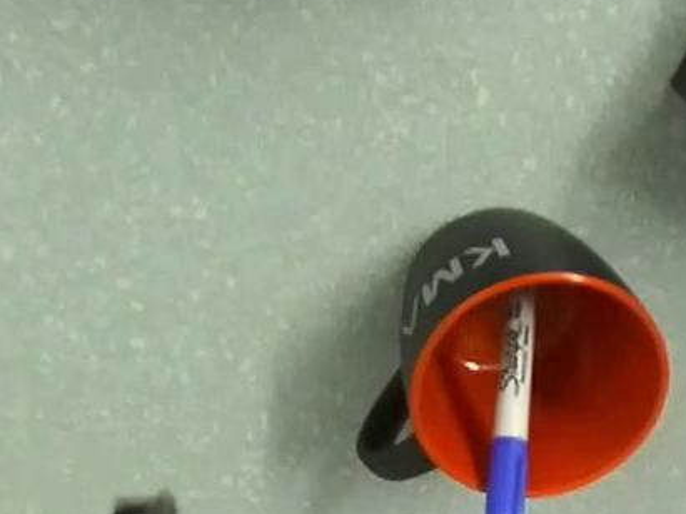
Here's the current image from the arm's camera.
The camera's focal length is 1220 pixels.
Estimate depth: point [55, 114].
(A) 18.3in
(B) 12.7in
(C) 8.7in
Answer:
A
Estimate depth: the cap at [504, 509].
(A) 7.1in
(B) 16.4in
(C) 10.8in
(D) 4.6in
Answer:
B
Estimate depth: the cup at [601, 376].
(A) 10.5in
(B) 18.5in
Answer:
B
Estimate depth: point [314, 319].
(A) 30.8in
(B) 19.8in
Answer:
B
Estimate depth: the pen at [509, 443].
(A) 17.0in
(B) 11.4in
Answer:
A
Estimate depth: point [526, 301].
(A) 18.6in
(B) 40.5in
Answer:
A
